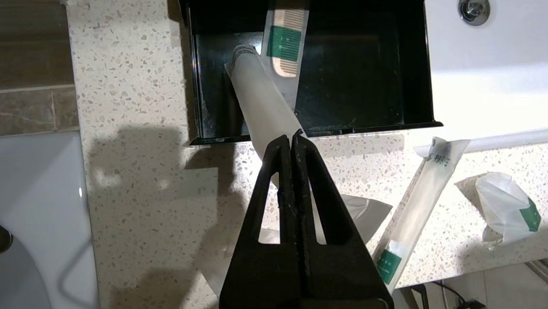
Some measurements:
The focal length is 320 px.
- measured depth of the point at (x=315, y=88): 12 inches.
- the point at (x=540, y=166) observed depth: 14 inches.
- dist the point at (x=513, y=92) to the point at (x=36, y=90): 31 inches.
- range to the point at (x=206, y=78): 11 inches.
- range the point at (x=414, y=114) to the point at (x=216, y=33): 8 inches.
- the point at (x=315, y=88) to the point at (x=540, y=166) straight line: 11 inches.
- the point at (x=513, y=92) camera depth: 21 inches.
